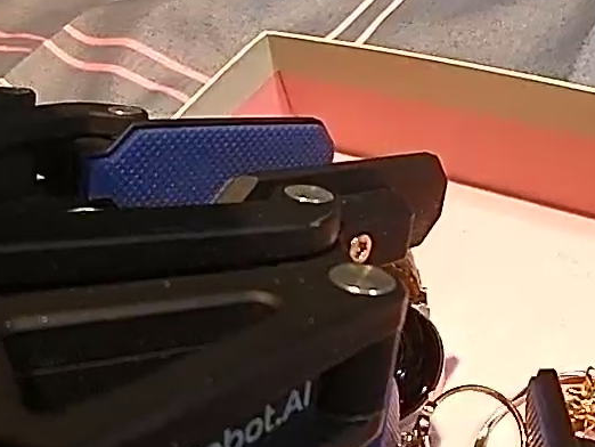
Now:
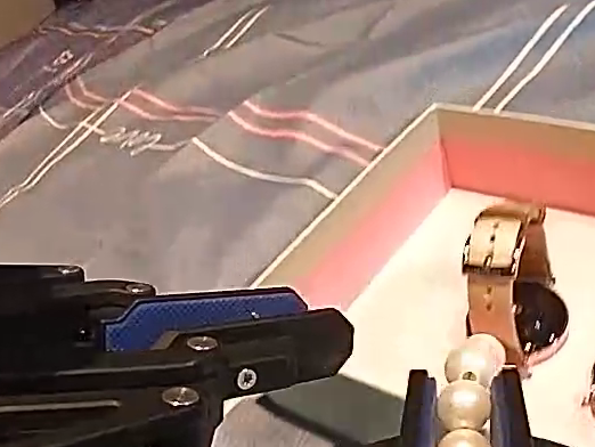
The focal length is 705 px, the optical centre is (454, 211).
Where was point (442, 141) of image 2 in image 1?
[280, 81]
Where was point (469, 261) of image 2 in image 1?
hidden
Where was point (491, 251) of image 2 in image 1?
hidden
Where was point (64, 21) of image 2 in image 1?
out of view
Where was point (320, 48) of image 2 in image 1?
out of view
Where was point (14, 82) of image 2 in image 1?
out of view
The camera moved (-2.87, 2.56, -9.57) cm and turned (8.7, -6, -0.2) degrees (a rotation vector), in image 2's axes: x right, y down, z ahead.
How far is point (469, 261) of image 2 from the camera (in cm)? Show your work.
Same point in image 1: hidden, so can't triangulate
Depth by eye ≈ 23.5 cm
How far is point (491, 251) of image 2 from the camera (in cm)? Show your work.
Same point in image 1: hidden, so can't triangulate
Depth by eye ≈ 23.4 cm
